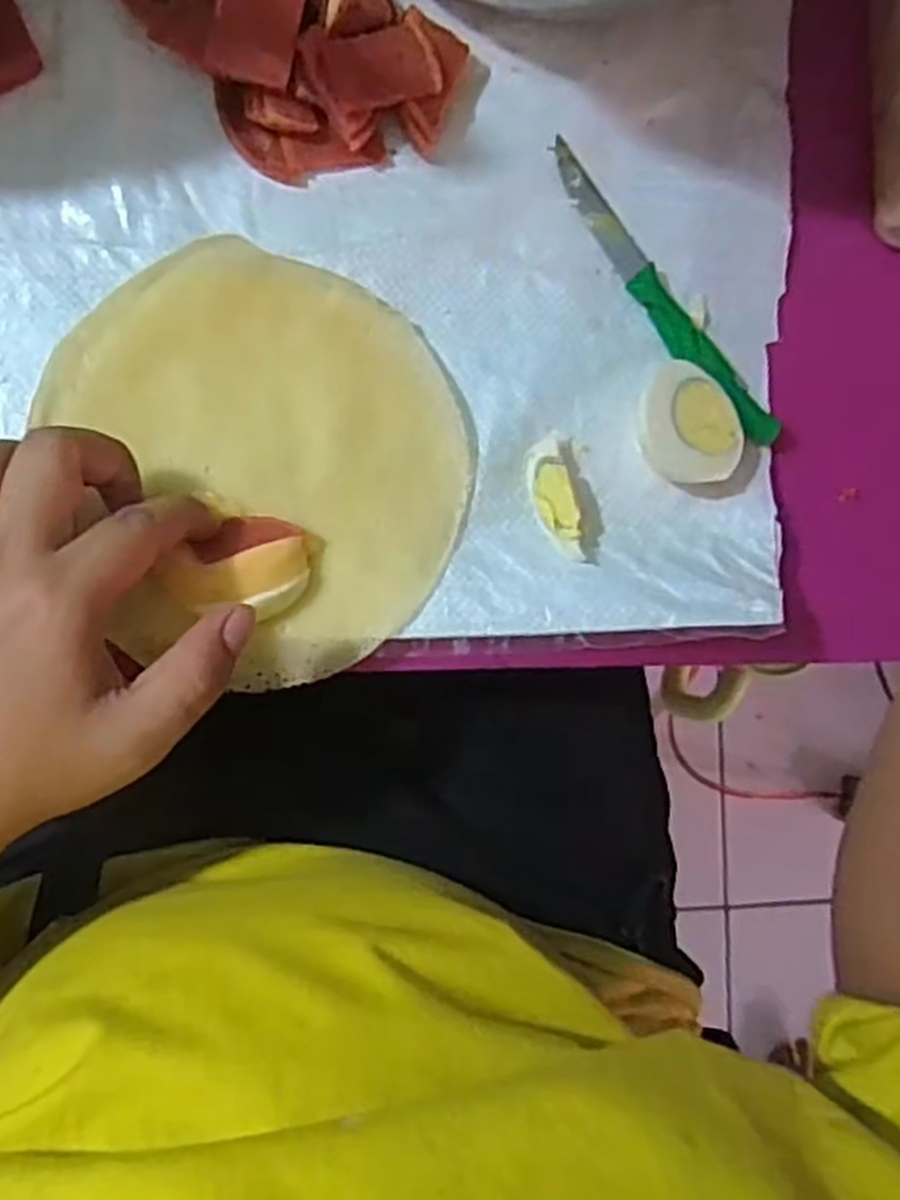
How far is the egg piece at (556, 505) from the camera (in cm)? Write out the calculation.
Opposite edges: (545, 437), (580, 561)
True size across the line of sight: about 5.3 cm
Apparent size = sqrt((580 - 545)^2 + (561 - 437)^2) = 129 px
Focal length: about 930 px
Depth = focal length * true size / apparent size = 930 * 5.3 / 129 = 38.2 cm
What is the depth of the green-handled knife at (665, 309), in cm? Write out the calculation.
Opposite edges: (552, 152), (774, 444)
True size across the line of sight: about 15.2 cm
Apparent size = sqrt((774 - 552)^2 + (444 - 152)^2) = 367 px
Depth = focal length * true size / apparent size = 930 * 15.2 / 367 = 38.5 cm
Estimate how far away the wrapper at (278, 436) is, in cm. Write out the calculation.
Opposite edges: (143, 269), (411, 623)
True size across the line of sight: about 17.7 cm
Apparent size = sqrt((411 - 143)^2 + (623 - 269)^2) = 444 px
Depth = focal length * true size / apparent size = 930 * 17.7 / 444 = 37.1 cm
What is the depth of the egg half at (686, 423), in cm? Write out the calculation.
Opposite edges: (685, 361), (685, 487)
True size across the line of sight: about 5.2 cm
Apparent size = 487 - 361 = 126 px
Depth = focal length * true size / apparent size = 930 * 5.2 / 126 = 38.4 cm
